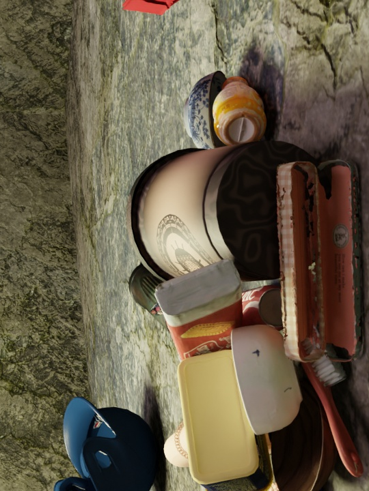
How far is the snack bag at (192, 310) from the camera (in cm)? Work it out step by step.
Opposite edges: (160, 310), (241, 280)
Actual span ≈ 8.9 cm
Span in the image = √((241 − 160)² + (310 − 280)²) = 86 px
Focal length ≈ 630 px
Distance = focal length × actual span / span in the image = 630 × 8.9 / 86 = 65.2 cm
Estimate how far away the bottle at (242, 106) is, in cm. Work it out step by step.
Opposite edges: (238, 76), (238, 144)
Actual span ≈ 8.4 cm
Span in the image = 144 − 76 = 68 px
Distance = focal length × actual span / span in the image = 630 × 8.4 / 68 = 77.8 cm
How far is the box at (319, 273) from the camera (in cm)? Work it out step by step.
Opposite edges: (328, 161), (337, 361)
Actual span ≈ 18.2 cm
Span in the image = √((337 − 328)² + (361 − 161)²) = 200 px
Distance = focal length × actual span / span in the image = 630 × 18.2 / 200 = 57.3 cm
